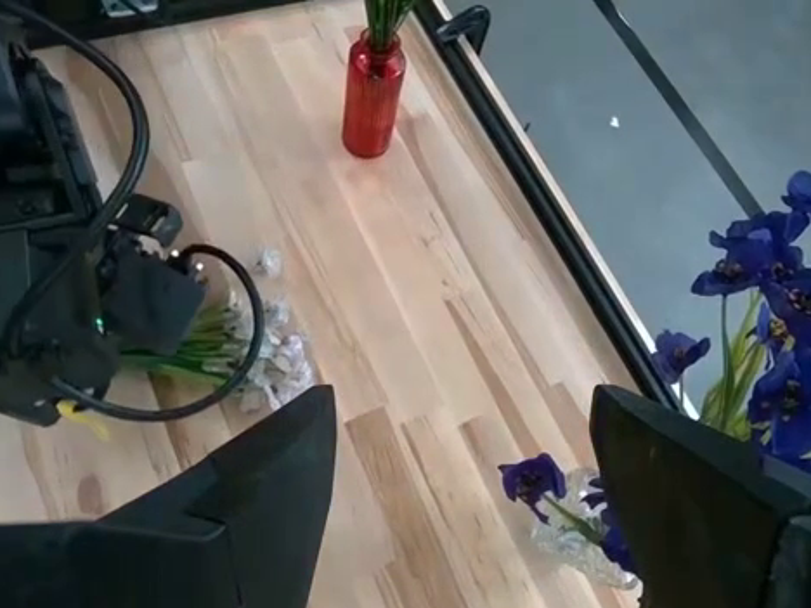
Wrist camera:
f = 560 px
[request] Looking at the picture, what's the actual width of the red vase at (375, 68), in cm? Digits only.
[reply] 5.0
